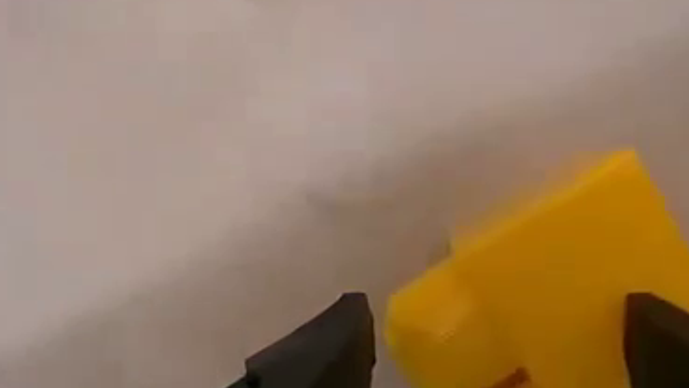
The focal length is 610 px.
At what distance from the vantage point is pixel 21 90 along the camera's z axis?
0.142 metres

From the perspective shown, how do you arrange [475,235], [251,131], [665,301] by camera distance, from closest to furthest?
[665,301]
[475,235]
[251,131]

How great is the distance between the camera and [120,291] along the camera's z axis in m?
0.142

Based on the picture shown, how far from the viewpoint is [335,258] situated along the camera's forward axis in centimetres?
13.6

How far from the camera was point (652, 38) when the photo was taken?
12.3 cm

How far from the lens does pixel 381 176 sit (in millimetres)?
133

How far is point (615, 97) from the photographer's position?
0.410ft

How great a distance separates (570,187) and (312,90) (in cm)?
5.9

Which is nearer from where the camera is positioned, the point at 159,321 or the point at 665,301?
the point at 665,301

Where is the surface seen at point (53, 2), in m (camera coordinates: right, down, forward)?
(-0.061, -0.040, 0.139)

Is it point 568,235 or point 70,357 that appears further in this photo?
point 70,357

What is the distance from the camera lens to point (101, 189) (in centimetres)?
14.1

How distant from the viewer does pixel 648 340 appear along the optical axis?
8.6cm

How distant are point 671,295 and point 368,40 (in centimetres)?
7.9

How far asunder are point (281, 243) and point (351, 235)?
16 millimetres

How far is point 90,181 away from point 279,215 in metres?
0.042

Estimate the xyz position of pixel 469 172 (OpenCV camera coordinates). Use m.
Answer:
(0.027, -0.005, 0.130)

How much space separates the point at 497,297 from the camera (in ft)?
0.349

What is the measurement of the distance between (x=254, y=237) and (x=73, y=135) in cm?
4.5

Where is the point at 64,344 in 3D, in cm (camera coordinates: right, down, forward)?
(-6.3, 3.4, 14.5)

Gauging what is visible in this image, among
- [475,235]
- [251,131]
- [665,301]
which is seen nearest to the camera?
[665,301]

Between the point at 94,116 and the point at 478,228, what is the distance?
0.086 metres

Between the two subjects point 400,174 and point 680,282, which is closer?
point 680,282
